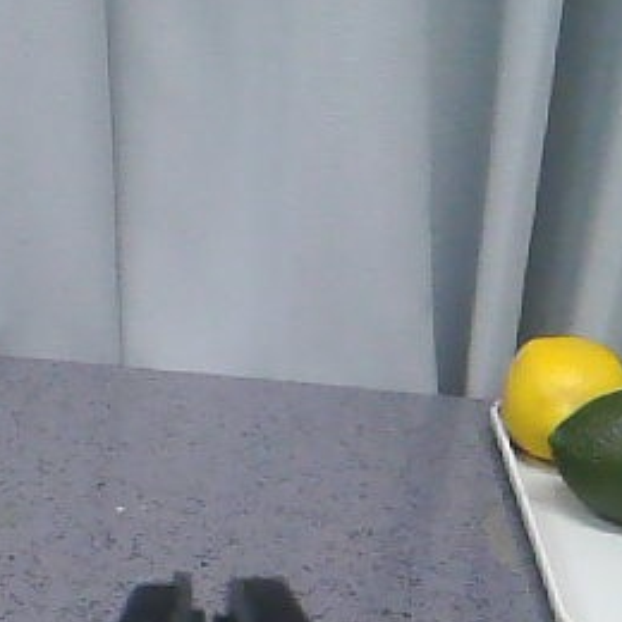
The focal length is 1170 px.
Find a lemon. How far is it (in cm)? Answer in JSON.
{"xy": [558, 374], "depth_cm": 58.7}
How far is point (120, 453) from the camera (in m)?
0.59
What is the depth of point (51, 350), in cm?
70.4
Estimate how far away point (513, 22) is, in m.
0.63
